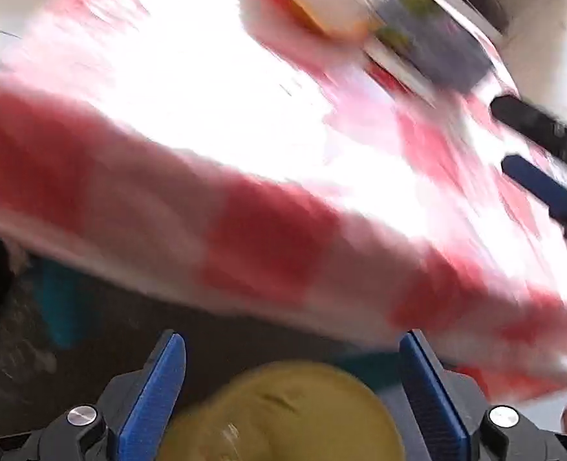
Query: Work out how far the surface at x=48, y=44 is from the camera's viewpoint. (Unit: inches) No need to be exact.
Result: About 6 inches.
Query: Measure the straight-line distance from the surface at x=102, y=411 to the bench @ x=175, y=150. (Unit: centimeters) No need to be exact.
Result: About 11 centimeters.
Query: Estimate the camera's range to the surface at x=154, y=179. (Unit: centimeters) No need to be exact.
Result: About 15 centimeters.
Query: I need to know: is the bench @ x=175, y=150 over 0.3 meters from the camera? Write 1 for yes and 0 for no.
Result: 0
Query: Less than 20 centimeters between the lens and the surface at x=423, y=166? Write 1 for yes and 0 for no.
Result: 0
